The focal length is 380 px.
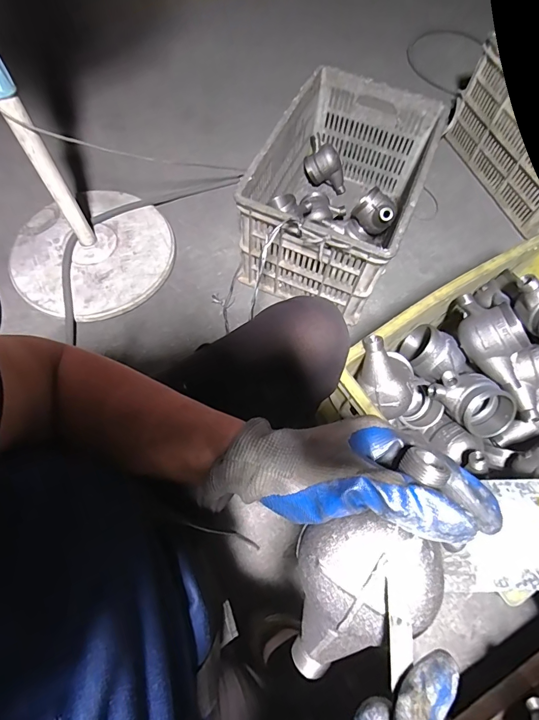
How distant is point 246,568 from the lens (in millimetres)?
705

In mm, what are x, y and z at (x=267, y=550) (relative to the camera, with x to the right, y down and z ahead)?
(-4, 357, 721)

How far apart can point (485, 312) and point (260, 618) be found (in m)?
0.61

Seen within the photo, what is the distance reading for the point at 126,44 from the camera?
112.9 cm

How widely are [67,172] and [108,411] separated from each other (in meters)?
1.13

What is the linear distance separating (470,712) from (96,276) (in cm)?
103.8

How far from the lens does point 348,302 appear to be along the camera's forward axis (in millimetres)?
842

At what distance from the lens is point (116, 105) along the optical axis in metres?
1.08

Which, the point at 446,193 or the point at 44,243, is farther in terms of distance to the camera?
the point at 446,193

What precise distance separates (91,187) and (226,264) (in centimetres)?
47.3

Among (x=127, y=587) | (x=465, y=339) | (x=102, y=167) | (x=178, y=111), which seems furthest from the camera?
(x=178, y=111)

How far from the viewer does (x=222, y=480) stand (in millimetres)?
235

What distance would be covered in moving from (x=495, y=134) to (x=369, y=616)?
1.21m

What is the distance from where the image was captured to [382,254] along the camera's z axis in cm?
67.3

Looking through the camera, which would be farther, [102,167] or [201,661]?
[102,167]

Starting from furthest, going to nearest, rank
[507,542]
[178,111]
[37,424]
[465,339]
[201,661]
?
[178,111] → [465,339] → [507,542] → [201,661] → [37,424]

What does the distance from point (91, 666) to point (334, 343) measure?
31.4 centimetres

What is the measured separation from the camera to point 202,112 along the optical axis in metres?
1.13

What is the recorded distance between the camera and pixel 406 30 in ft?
4.35

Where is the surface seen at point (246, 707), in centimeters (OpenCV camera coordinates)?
(-2.0, 31.3, 34.6)

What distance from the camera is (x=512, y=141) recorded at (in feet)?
3.18

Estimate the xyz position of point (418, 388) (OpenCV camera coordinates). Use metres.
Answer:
(0.267, 0.052, 0.689)

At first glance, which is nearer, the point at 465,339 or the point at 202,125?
the point at 465,339
